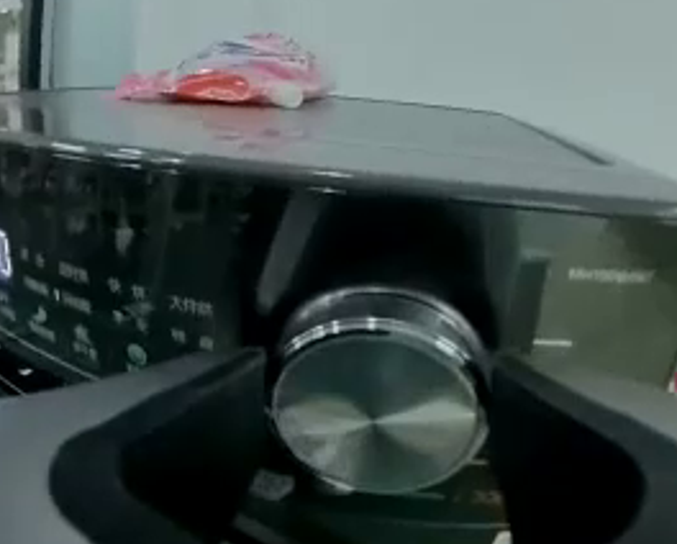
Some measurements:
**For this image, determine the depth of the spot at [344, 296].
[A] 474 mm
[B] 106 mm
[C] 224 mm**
[B] 106 mm

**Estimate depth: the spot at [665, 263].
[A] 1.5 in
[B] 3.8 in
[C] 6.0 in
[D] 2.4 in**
[B] 3.8 in

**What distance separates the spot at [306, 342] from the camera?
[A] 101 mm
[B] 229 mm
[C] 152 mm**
[A] 101 mm

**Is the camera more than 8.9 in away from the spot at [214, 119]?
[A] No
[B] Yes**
[A] No

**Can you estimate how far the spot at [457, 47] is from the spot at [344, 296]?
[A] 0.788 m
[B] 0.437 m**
[A] 0.788 m

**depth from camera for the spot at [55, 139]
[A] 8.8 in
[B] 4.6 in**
[B] 4.6 in

